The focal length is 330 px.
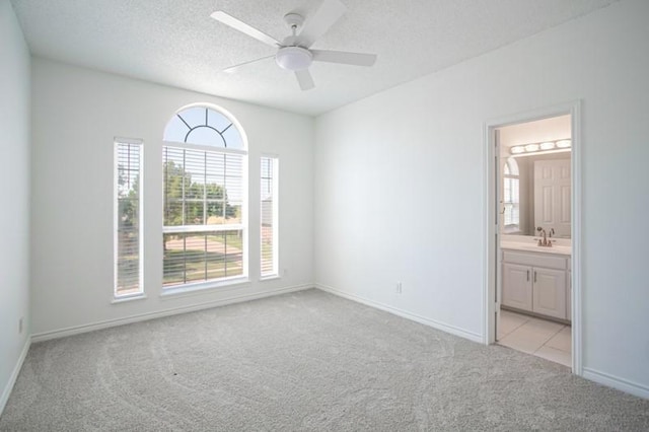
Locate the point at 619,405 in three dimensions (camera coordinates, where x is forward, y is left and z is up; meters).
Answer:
(2.20, -1.96, -1.26)

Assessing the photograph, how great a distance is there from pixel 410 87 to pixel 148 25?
2.71 metres

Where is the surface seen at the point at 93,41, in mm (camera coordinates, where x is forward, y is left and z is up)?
(2904, 2030, 1540)

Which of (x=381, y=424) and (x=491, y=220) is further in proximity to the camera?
(x=491, y=220)

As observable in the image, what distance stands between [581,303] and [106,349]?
410cm

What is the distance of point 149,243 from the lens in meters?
3.89

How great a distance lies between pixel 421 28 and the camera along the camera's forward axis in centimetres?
271

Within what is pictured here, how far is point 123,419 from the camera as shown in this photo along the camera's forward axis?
6.79 ft

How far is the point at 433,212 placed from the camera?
3.64 m

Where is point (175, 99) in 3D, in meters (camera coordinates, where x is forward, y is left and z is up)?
(4.06, 1.83, 1.43)

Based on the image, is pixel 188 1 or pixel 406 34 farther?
pixel 406 34

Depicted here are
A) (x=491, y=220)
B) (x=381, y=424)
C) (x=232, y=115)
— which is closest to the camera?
(x=381, y=424)

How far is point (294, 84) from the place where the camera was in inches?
155

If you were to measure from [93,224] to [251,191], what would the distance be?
75.9 inches

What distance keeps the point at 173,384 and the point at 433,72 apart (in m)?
3.82

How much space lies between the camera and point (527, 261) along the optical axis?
4.00m

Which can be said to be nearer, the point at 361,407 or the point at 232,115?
the point at 361,407

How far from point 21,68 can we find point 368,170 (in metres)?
3.62

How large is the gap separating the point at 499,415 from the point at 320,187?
12.6ft

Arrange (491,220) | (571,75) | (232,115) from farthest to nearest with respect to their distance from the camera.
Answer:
(232,115), (491,220), (571,75)

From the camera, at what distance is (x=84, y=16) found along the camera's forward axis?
255 cm

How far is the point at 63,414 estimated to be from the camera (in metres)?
2.12

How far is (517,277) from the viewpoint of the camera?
4105 mm
